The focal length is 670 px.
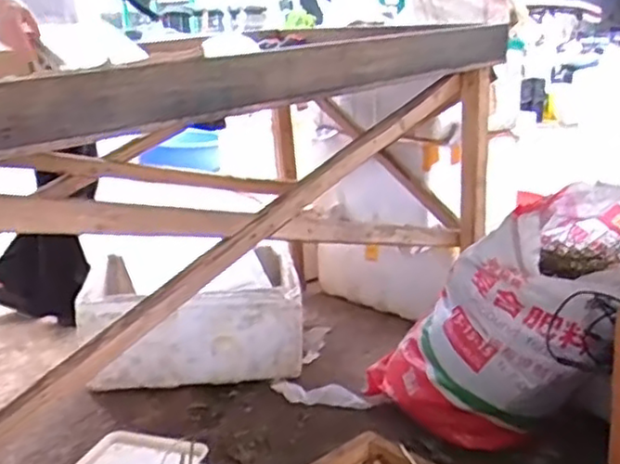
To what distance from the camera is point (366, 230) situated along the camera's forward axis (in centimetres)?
152.5

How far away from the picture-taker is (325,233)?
1.44m

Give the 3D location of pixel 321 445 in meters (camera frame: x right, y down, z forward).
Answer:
(0.027, 0.494, 1.556)

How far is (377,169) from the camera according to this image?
78.86 inches

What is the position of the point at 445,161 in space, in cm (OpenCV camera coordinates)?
(37.7, -19.8, 185.5)

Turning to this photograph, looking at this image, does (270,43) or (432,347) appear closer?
(432,347)

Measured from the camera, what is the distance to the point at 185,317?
1684 millimetres

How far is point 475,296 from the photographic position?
134.4cm

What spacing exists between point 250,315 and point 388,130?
585mm

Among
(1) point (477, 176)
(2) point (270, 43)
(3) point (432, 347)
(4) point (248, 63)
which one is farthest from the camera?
(2) point (270, 43)

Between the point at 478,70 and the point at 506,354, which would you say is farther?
the point at 478,70

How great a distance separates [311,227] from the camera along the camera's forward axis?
1435 millimetres

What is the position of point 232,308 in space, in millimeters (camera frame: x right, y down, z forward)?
(-194, 192, 1695)

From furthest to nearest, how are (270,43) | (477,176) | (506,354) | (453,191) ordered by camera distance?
1. (270,43)
2. (453,191)
3. (477,176)
4. (506,354)

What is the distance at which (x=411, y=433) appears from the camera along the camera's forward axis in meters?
1.55

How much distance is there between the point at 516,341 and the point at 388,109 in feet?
2.83

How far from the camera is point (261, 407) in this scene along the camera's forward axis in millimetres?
1680

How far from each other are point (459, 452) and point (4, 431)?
0.90 meters

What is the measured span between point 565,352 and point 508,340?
11.7 cm

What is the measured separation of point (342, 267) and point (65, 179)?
0.89 meters

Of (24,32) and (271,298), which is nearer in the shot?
(24,32)

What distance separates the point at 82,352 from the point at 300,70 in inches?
23.78

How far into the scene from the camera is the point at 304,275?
7.731 ft
